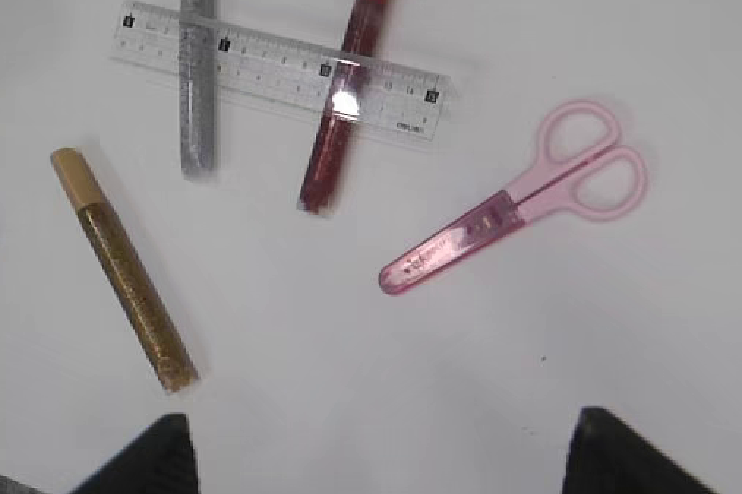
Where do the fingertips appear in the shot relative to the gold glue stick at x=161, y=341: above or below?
below
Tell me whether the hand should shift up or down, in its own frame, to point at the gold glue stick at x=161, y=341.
down
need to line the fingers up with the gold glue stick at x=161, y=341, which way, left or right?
left
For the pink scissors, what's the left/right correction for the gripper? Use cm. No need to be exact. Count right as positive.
8
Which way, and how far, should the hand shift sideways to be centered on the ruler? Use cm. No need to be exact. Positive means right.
-4
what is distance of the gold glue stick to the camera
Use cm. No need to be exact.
33
